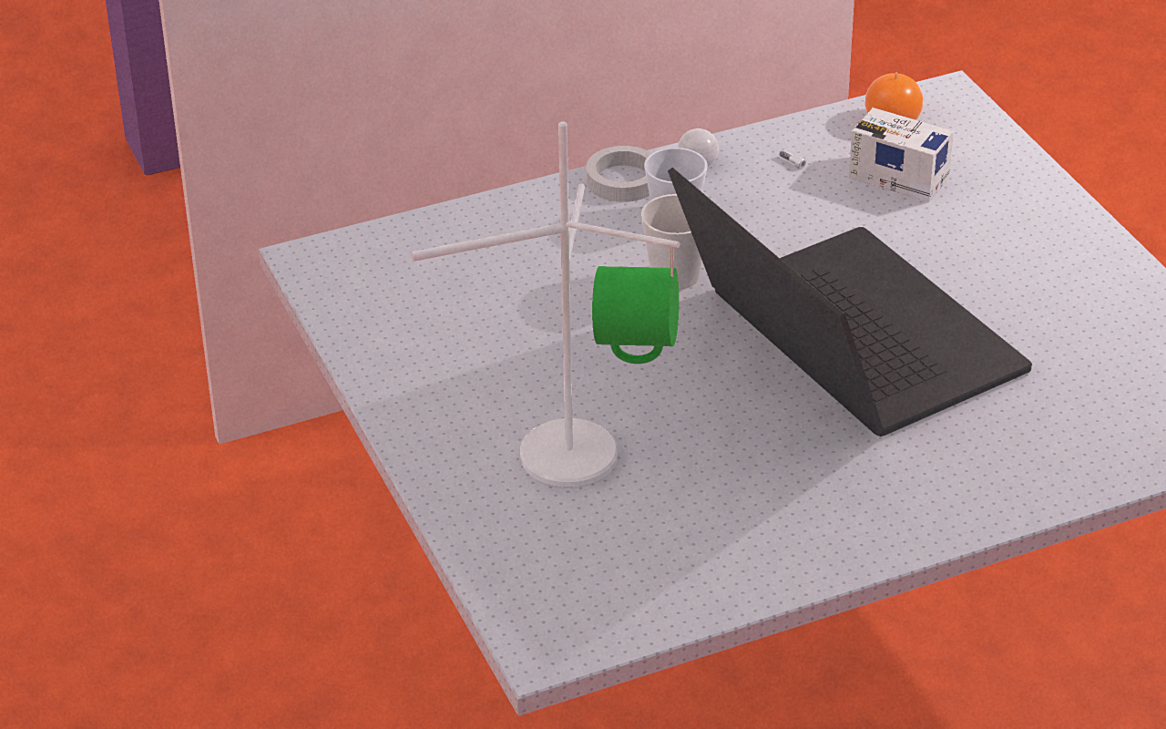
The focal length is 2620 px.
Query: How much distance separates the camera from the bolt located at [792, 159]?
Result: Roughly 3.64 m.
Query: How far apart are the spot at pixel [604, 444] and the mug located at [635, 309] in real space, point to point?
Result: Just about 0.33 m.
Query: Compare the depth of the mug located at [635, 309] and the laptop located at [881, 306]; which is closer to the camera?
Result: That's the mug.
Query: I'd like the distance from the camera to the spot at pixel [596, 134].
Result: Estimated at 4.08 m.
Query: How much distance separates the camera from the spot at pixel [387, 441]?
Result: Depth: 3.19 m.
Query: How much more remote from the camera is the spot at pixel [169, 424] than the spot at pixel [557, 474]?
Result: Looks like 1.06 m.
